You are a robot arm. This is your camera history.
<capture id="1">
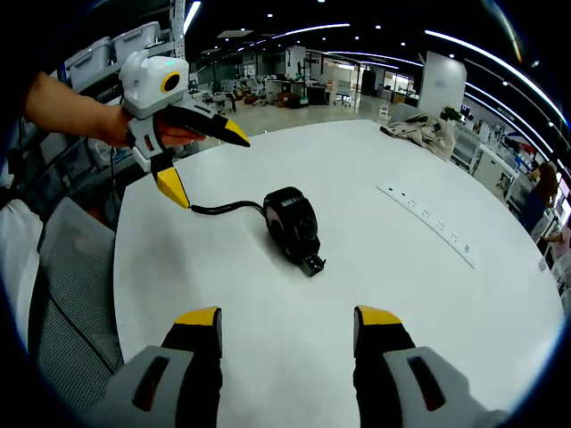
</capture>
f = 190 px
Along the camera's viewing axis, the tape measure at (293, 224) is 21.8 centimetres out.
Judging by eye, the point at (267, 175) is 42.3 centimetres from the camera.
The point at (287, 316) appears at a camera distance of 20.5 centimetres.
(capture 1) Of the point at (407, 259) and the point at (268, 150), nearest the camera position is the point at (407, 259).
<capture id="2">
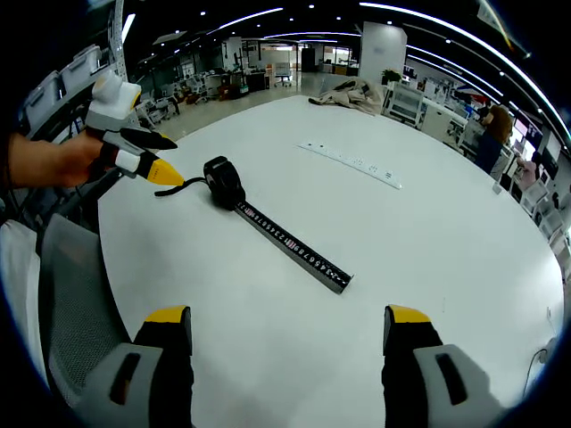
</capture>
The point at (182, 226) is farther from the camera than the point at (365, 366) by 15.0 centimetres.
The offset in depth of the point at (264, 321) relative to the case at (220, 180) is -8.4 centimetres.
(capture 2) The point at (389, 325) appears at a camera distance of 8.2 centimetres.
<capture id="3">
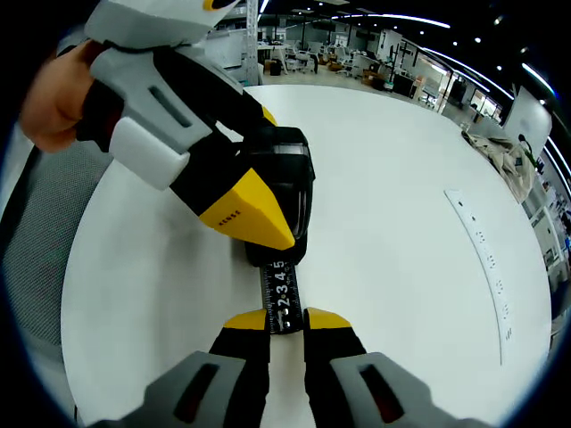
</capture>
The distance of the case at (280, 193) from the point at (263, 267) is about 5.8 centimetres.
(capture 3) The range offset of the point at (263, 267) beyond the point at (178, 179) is 6.5 centimetres.
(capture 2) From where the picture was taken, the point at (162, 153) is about 53.5 centimetres away.
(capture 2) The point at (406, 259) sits 26.8 centimetres from the camera.
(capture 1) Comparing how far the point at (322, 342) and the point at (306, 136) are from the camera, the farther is the point at (306, 136).
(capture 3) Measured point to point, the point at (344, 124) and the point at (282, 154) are 26.1 centimetres apart.
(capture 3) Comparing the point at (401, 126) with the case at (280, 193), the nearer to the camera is the case at (280, 193).
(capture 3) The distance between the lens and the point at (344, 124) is 29.6 centimetres.
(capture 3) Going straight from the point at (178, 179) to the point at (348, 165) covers 20.7 centimetres.
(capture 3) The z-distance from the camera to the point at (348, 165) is 22.5 centimetres.
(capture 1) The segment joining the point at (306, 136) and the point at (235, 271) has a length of 53.3 centimetres.
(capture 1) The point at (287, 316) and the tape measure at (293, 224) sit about 11.2 centimetres from each other.
